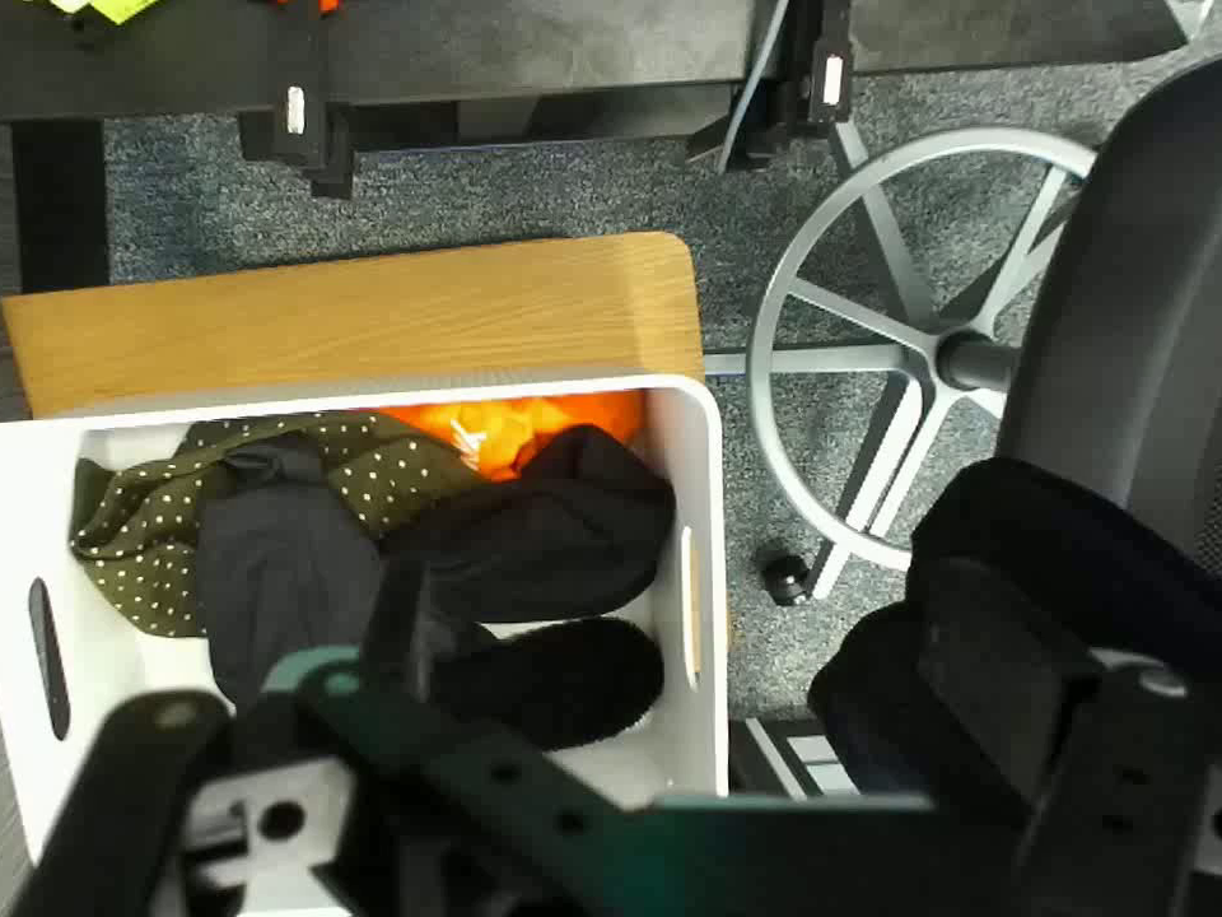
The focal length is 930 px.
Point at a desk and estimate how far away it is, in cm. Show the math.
Position in the image: (362, 321)
Edge pixels: (11, 343), (698, 304)
Size in the image = √((698 − 11)² + (343 − 304)²) = 688 px
Actual size ≈ 45.3 cm
Depth = focal length × actual size / size in the image = 930 × 45.3 / 688 = 61.2 cm
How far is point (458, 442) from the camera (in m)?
0.562
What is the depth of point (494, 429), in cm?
56.1
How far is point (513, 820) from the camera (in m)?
0.084
